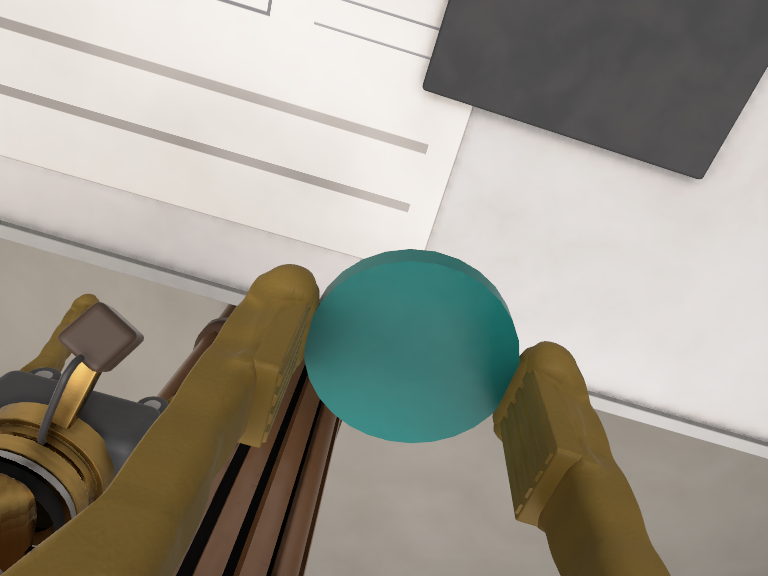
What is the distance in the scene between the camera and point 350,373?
13.3 cm

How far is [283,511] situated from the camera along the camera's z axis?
20.40 inches

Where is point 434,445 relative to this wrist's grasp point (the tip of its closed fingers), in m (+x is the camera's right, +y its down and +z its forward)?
(0.165, 0.518, 1.556)

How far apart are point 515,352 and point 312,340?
0.052m

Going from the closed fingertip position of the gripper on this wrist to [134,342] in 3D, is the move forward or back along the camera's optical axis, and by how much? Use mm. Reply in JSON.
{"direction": "forward", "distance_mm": 96}

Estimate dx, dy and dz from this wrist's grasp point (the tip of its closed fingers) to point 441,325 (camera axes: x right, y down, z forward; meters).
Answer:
(0.007, -0.008, -0.010)

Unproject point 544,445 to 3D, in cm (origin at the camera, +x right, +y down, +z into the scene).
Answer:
(3.3, 3.3, 10.3)

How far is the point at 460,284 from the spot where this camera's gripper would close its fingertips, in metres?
0.026

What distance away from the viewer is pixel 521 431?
4.68 inches

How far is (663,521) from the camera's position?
176.0 cm

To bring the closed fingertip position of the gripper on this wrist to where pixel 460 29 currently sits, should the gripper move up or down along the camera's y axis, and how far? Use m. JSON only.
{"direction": "up", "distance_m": 0.257}

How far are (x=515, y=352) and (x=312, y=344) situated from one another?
0.052 metres

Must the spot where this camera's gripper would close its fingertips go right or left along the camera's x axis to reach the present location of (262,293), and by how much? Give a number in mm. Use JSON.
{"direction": "left", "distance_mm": 36}

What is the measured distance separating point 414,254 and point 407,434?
5.3 centimetres

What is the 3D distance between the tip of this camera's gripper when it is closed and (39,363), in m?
0.270

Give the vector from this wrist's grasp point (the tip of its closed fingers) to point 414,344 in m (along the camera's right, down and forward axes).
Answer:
(0.001, -0.003, -0.007)

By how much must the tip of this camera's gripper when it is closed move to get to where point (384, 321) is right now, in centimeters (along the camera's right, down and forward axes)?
(-0.7, -0.9, -0.9)

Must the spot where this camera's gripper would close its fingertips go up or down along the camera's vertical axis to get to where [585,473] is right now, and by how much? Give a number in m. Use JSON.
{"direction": "down", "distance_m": 0.018}

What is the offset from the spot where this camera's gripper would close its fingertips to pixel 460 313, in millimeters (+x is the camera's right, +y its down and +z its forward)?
(12, -11, -11)

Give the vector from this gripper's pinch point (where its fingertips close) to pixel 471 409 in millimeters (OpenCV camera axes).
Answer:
(17, 16, 1)
